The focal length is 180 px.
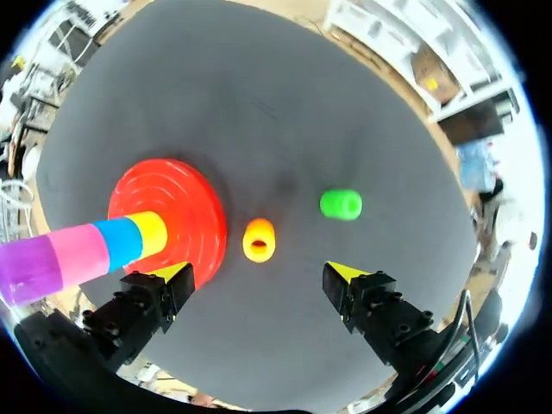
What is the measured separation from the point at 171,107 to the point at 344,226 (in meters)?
0.270

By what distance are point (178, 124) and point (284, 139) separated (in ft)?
0.439

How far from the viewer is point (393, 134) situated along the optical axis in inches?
7.81

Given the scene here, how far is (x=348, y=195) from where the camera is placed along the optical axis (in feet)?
0.496

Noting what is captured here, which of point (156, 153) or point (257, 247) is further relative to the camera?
point (156, 153)

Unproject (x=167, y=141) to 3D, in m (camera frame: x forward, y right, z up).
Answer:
(0.200, -0.123, 0.075)

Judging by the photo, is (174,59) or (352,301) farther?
(174,59)

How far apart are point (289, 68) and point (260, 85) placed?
0.164ft

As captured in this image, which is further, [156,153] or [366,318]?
[156,153]

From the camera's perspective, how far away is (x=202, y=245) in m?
0.180

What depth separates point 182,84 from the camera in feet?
0.648

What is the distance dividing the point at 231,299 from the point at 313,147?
0.693ft

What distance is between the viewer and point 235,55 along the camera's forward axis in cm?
19.6

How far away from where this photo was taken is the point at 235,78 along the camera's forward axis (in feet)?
0.648

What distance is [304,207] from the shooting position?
201mm

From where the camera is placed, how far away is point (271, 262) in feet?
0.665

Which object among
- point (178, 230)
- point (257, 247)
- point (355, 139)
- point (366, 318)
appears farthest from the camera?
point (355, 139)

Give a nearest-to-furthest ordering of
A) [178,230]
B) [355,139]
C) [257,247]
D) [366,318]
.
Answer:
[366,318]
[257,247]
[178,230]
[355,139]

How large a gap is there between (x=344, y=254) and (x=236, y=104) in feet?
0.741

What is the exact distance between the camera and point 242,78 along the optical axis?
198mm

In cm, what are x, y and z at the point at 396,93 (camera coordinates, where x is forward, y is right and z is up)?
(19.6, 21.0, 17.2)

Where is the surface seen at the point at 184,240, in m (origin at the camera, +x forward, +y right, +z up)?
(0.179, -0.086, -0.042)

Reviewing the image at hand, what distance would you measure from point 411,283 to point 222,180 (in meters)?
0.329
